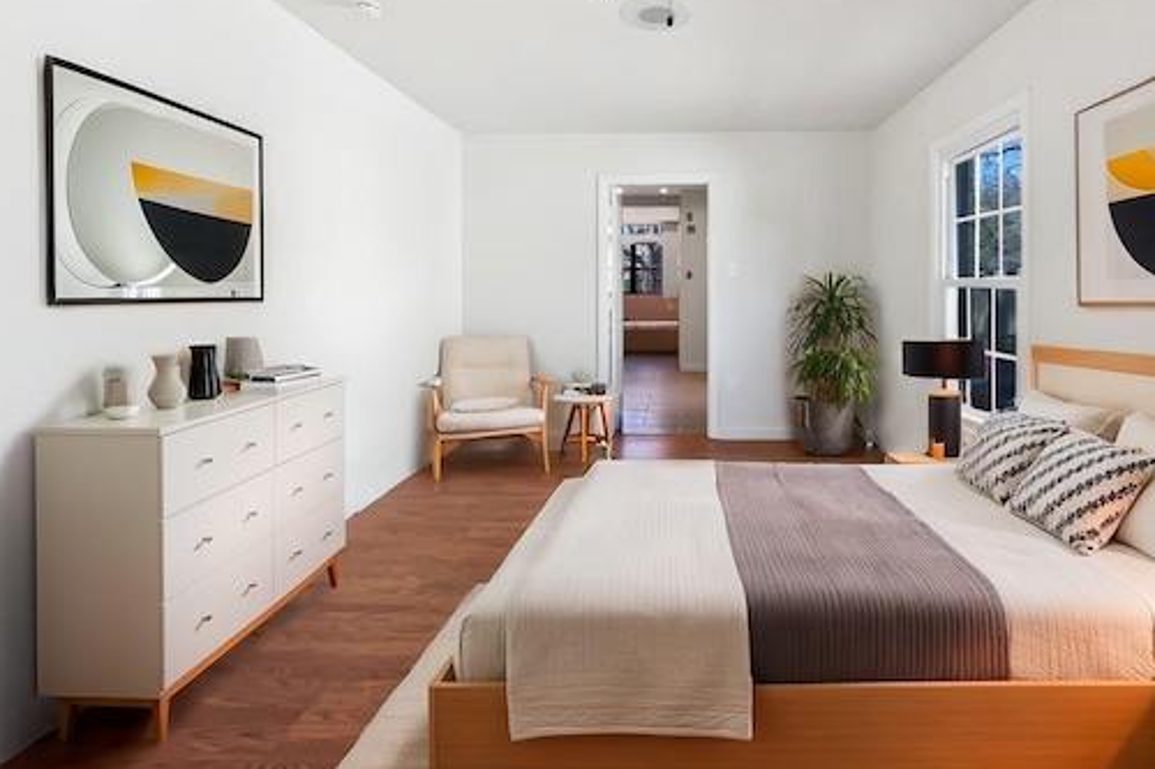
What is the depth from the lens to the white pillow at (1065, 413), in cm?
257.2
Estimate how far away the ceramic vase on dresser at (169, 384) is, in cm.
226.0
